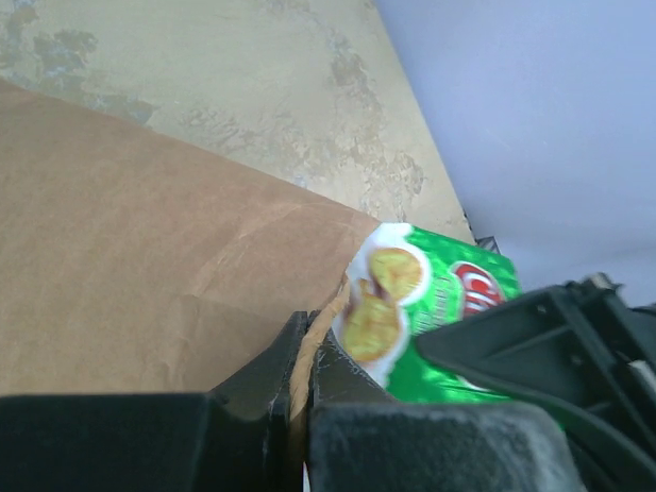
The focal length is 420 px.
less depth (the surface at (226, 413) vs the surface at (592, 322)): the surface at (226, 413)
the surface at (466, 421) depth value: 0.032 m
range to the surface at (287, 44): 0.601 m
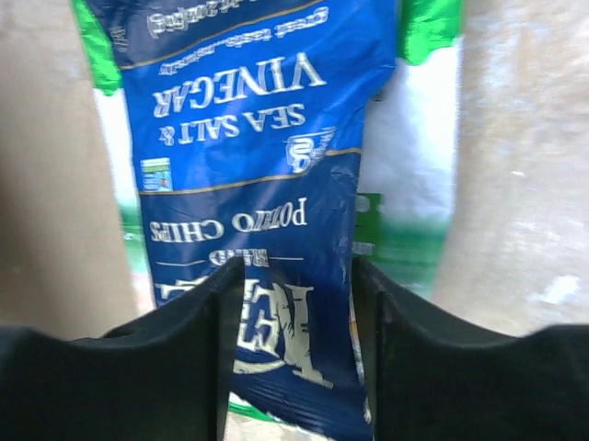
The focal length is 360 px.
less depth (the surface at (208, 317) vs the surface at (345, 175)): the surface at (208, 317)
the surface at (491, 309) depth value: 0.172 m
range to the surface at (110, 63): 0.194 m
